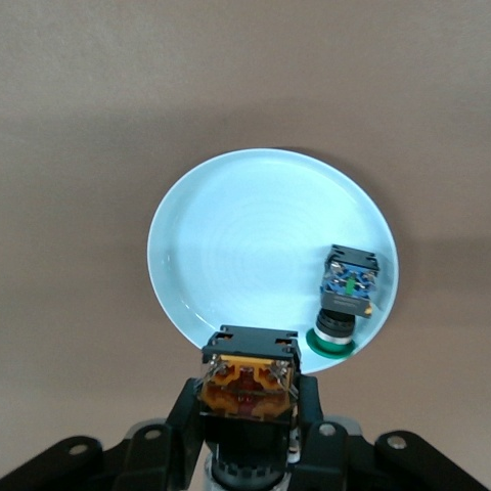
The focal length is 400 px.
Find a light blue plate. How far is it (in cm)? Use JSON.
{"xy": [243, 246], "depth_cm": 30.3}
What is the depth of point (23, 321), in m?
0.37
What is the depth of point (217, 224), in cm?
29.8
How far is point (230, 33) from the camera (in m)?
0.25
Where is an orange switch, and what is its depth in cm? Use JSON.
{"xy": [248, 381], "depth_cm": 14.0}
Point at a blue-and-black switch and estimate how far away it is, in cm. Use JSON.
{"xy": [346, 291], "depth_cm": 27.5}
